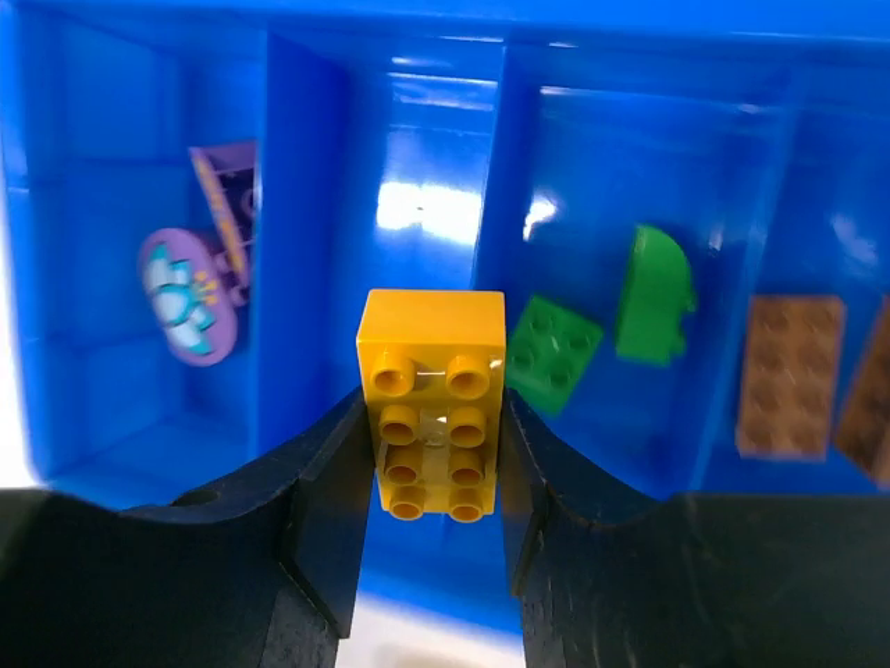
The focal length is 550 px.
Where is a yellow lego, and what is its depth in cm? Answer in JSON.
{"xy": [431, 344], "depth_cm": 11.7}
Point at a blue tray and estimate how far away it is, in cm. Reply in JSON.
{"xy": [452, 145], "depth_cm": 22.8}
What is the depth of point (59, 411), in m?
0.220
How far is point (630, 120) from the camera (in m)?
0.209
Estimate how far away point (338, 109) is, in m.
0.227
